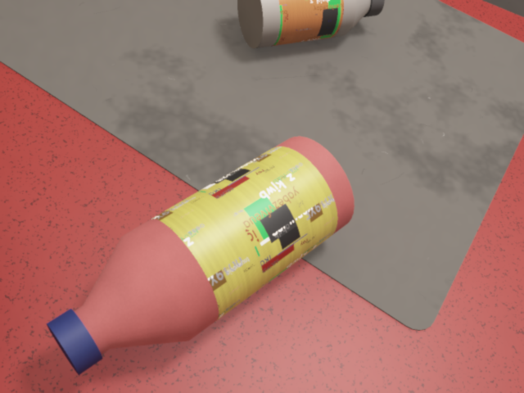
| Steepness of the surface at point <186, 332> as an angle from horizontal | 81 degrees |
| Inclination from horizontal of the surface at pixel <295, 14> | 61 degrees |
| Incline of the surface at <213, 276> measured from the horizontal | 41 degrees |
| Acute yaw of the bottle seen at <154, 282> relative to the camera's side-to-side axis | 41 degrees |
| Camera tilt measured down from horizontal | 54 degrees |
